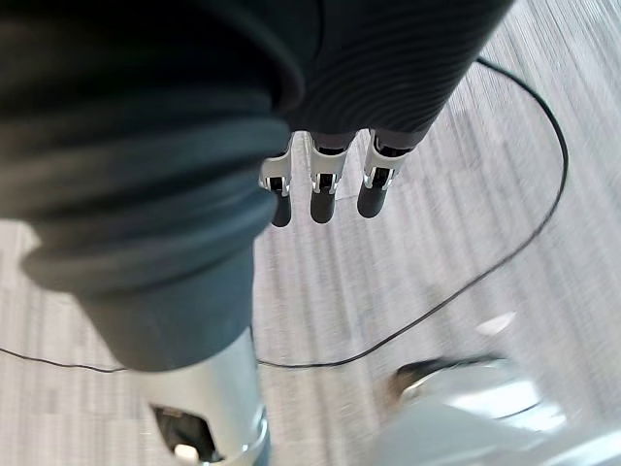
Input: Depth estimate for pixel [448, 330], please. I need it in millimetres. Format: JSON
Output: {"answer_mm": 527}
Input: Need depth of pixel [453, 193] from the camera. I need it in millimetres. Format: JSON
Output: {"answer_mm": 569}
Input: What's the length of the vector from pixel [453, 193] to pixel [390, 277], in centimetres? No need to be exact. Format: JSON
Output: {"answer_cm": 20}
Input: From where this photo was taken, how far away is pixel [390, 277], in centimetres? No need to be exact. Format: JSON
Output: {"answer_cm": 58}
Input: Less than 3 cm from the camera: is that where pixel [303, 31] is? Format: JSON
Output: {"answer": false}
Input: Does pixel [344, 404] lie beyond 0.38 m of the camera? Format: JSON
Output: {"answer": true}
